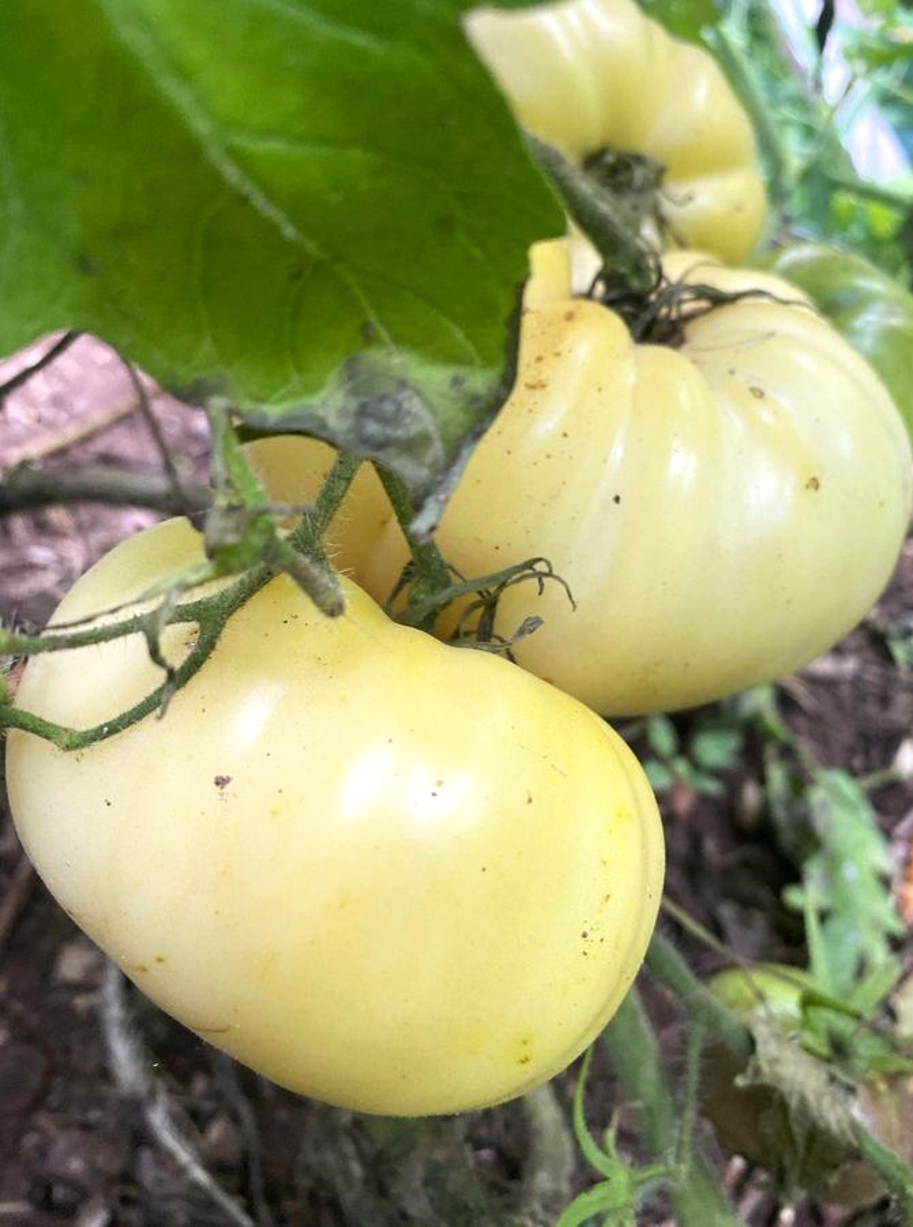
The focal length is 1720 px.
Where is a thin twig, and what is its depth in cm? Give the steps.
Pixel: (154, 430)
Endpoints: (126, 359), (183, 499)
Apparent size = √((183 − 126)² + (499 − 359)²) = 151 px
True size ≈ 3.0 cm
Depth = focal length × true size ÷ apparent size = 1720 × 3.0 ÷ 151 = 34.2 cm
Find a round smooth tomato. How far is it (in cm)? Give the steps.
Pixel: (345, 843)
Endpoints: (18, 695), (628, 979)
Apparent size = √((628 − 18)² + (979 − 695)²) = 673 px
True size ≈ 9.0 cm
Depth = focal length × true size ÷ apparent size = 1720 × 9.0 ÷ 673 = 23.0 cm
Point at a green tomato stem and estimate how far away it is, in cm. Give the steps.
Pixel: (419, 551)
Endpoints: (389, 469), (432, 629)
Apparent size = √((432 − 389)² + (629 − 469)²) = 166 px
True size ≈ 2.4 cm
Depth = focal length × true size ÷ apparent size = 1720 × 2.4 ÷ 166 = 24.9 cm
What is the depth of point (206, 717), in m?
0.230
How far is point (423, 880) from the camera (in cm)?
22.5
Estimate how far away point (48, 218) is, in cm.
20.2
